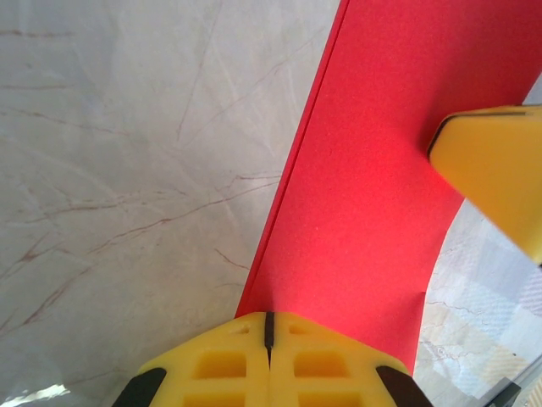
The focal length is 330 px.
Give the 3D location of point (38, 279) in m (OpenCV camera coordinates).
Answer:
(-0.038, 0.013, 0.055)

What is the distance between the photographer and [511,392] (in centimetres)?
42.4

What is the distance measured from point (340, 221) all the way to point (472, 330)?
19.0 cm

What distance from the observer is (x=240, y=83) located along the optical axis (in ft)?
0.206

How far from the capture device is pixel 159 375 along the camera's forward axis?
0.061m

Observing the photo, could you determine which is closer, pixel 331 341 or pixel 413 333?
pixel 331 341

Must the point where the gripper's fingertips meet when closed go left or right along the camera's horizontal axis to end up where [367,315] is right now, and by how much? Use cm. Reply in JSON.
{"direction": "right", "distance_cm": 3.7}

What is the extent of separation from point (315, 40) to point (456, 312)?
0.183 meters

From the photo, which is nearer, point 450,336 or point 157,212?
point 157,212

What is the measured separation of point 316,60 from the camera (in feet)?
0.231

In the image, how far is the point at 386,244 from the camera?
0.114 m

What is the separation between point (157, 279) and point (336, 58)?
0.061 meters

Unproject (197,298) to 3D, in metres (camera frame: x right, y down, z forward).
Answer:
(-0.016, 0.022, 0.077)

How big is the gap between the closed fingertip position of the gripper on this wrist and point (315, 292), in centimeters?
1.8

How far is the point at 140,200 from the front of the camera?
0.060 meters

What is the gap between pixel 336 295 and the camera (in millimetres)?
108

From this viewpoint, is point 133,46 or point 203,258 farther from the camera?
point 203,258

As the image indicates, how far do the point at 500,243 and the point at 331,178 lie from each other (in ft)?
0.509

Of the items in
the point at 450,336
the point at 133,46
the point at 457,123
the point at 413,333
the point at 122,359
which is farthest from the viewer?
the point at 450,336

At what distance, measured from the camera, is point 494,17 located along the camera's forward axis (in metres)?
0.100

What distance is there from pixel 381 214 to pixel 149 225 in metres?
0.072

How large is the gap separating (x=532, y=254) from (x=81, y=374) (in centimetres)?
10.3

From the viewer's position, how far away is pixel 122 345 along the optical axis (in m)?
0.070

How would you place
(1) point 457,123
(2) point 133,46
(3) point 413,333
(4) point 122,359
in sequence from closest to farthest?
1. (2) point 133,46
2. (4) point 122,359
3. (1) point 457,123
4. (3) point 413,333

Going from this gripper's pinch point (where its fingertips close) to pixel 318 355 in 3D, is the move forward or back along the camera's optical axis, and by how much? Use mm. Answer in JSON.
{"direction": "back", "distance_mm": 22}

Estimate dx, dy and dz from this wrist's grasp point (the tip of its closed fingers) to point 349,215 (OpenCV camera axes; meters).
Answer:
(0.023, -0.032, 0.004)

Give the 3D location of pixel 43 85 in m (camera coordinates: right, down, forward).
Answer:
(-0.031, -0.017, 0.046)
